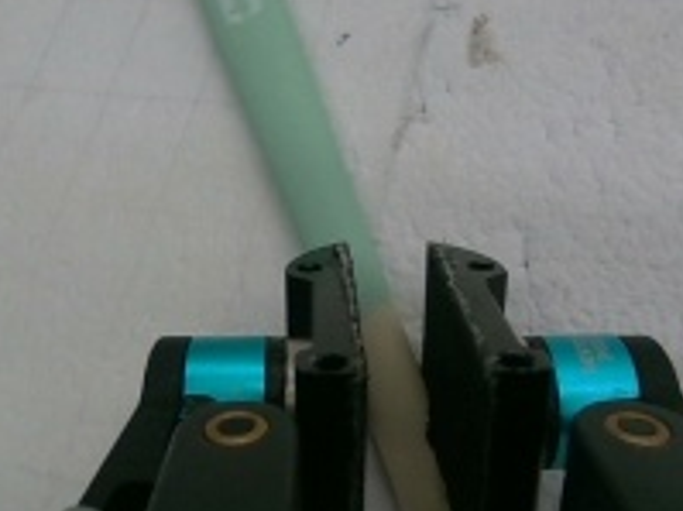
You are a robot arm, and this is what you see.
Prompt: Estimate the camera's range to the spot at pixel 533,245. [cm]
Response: 11.5cm

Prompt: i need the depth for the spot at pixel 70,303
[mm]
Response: 128mm

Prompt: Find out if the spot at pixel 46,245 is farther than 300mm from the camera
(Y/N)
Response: N

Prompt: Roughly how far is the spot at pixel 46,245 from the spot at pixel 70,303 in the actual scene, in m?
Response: 0.014m

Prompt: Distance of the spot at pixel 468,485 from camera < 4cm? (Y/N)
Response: N

